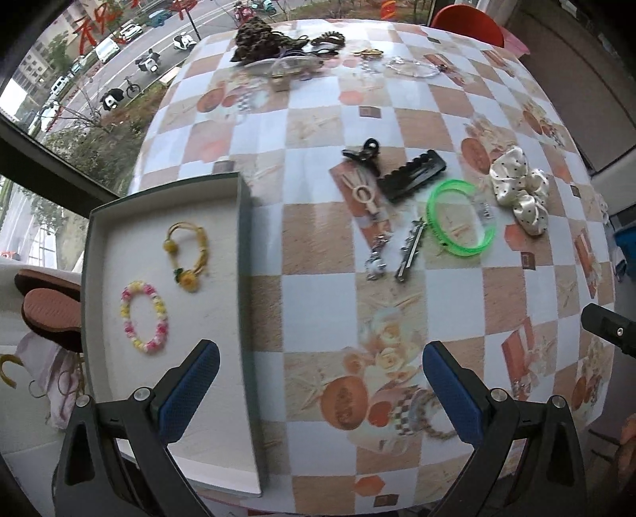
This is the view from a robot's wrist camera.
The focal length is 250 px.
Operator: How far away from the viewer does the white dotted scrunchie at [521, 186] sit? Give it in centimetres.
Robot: ~18.9 cm
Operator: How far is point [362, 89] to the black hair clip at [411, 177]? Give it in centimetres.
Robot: ~14.6 cm
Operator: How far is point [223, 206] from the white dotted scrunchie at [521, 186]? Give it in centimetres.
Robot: ~31.8 cm
